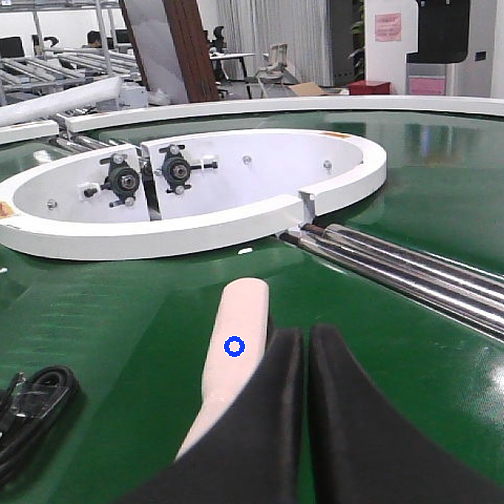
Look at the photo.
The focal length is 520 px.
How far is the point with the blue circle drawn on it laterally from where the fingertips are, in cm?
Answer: left: 4
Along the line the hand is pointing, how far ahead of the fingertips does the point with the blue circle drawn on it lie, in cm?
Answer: 19
